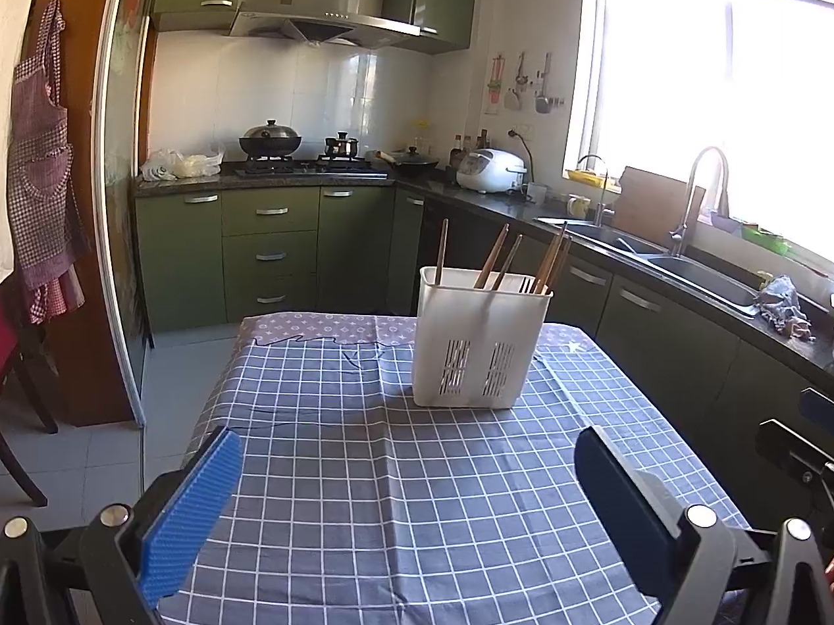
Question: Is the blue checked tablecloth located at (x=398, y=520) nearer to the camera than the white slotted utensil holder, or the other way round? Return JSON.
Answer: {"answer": "blue checked tablecloth"}

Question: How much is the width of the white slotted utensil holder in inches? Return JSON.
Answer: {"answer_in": 5.5}

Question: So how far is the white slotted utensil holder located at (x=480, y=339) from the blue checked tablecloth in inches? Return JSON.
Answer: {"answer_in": 8.3}

